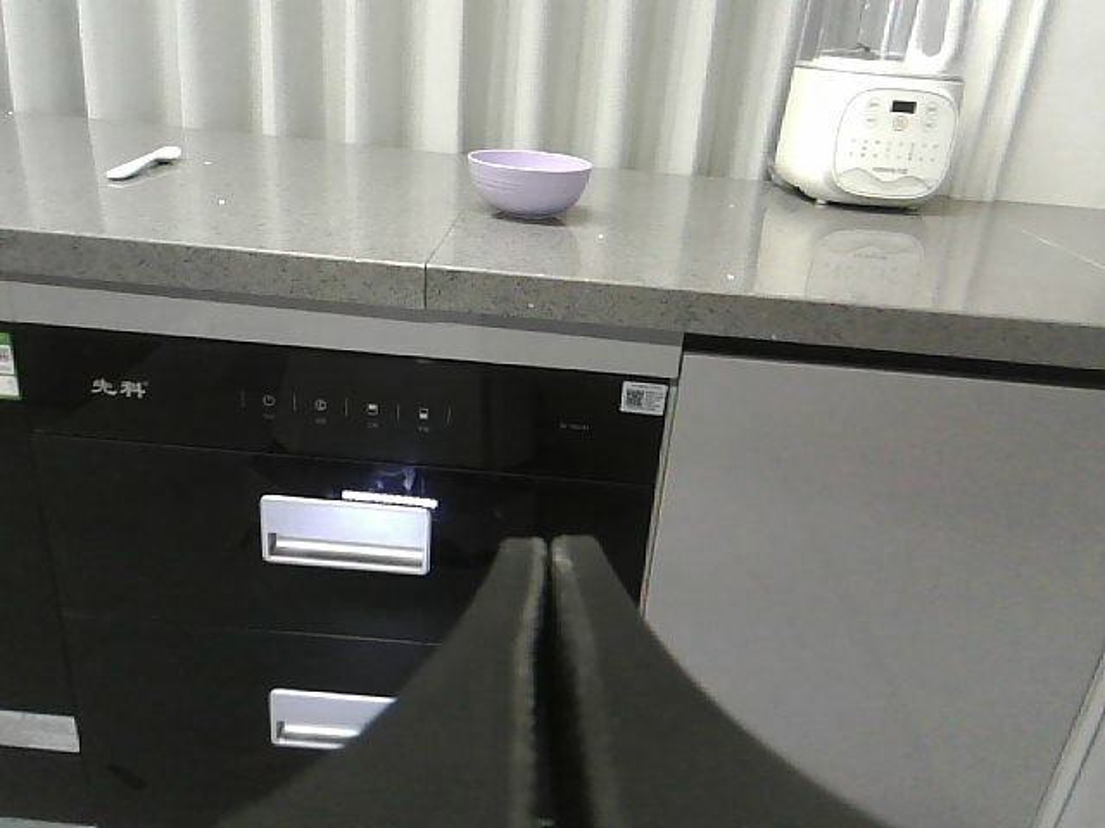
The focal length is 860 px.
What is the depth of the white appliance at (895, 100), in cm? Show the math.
Real size ≈ 21.2 cm
Edge pixels: (790, 90), (956, 107)
Size in pixels = sqrt((956 - 790)^2 + (107 - 90)^2) = 167 px
Distance from the camera = focal length * real size / size in pixels = 860 * 21.2 / 167 = 109.2 cm
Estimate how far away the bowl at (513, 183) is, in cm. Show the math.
Real size ≈ 11.6 cm
Edge pixels: (474, 182), (584, 186)
Size in pixels = sqrt((584 - 474)^2 + (186 - 182)^2) = 110 px
Distance from the camera = focal length * real size / size in pixels = 860 * 11.6 / 110 = 90.7 cm
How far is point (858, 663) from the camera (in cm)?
88.0
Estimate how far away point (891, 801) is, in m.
0.954
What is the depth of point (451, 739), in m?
0.071
